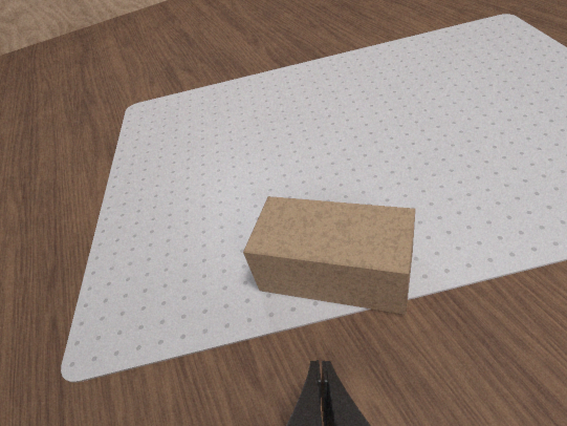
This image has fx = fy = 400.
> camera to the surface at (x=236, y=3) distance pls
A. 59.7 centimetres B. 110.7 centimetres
A. 59.7 centimetres
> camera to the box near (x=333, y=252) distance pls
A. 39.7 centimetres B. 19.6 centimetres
B. 19.6 centimetres
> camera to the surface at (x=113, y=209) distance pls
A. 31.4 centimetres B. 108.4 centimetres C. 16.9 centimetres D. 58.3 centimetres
A. 31.4 centimetres
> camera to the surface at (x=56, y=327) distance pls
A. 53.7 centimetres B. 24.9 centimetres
B. 24.9 centimetres
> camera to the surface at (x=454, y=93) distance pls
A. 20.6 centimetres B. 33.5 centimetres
B. 33.5 centimetres
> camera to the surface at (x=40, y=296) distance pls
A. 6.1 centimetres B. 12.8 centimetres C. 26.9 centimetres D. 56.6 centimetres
C. 26.9 centimetres
